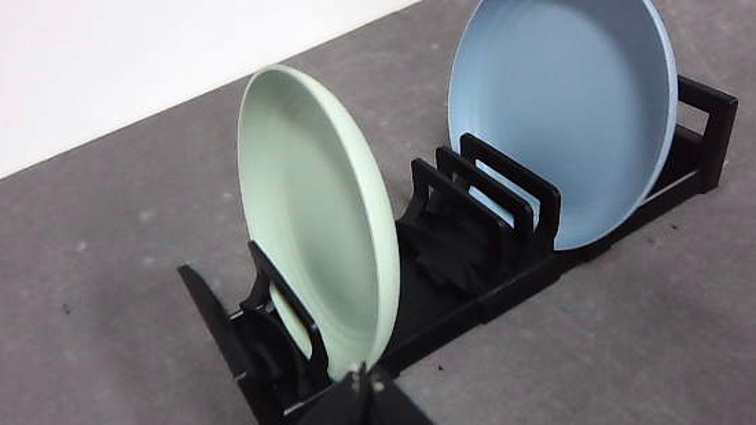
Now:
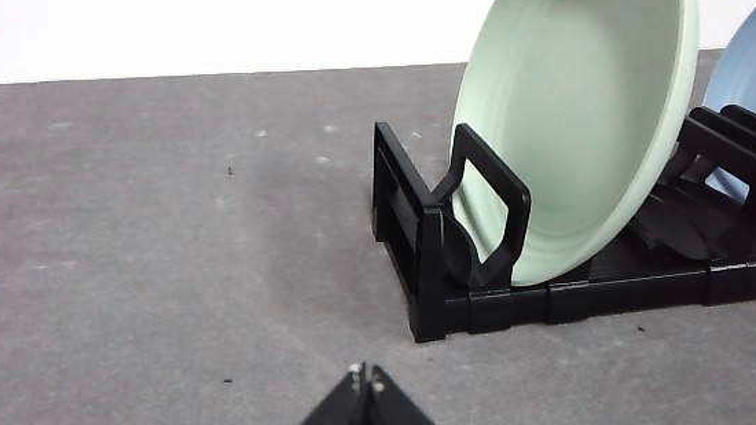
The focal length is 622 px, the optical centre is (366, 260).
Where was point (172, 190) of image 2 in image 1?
[20, 356]
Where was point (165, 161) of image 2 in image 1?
[2, 319]
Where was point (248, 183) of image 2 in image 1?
[88, 319]
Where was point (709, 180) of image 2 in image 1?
[471, 191]
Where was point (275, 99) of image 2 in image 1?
[83, 192]
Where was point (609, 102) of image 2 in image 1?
[353, 223]
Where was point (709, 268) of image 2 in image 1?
[477, 300]
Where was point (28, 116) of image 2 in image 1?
out of view
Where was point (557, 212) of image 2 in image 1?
[349, 304]
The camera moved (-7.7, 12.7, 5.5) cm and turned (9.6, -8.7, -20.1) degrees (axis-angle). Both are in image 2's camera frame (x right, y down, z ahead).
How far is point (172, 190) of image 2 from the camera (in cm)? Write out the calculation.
Same point in image 1: (20, 356)
Lens distortion: small
Without the rotation = (20, 356) rotated by (-9.6, 8.7, 20.1) degrees = (99, 348)
Disparity in y = 348 - 190 = 158 px
Pixels from centre = 348 - 260 = 88 px
Depth = (focal length * move down - pixels from centre * move ahead) / disparity = (622 * 12.7 - 88 * 5.5) / 158 = (7899.4 - 484) / 158 = 7415.4 / 158 = 46.9 cm
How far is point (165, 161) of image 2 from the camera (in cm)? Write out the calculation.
Same point in image 1: (2, 319)
Lens distortion: small
Without the rotation = (2, 319) rotated by (-9.6, 8.7, 20.1) degrees = (98, 309)
Disparity in y = 309 - 161 = 148 px
Pixels from centre = 309 - 260 = 49 px
Depth = (focal length * move down - pixels from centre * move ahead) / disparity = (622 * 12.7 - 49 * 5.5) / 148 = (7899.4 - 269.5) / 148 = 7629.9 / 148 = 51.6 cm
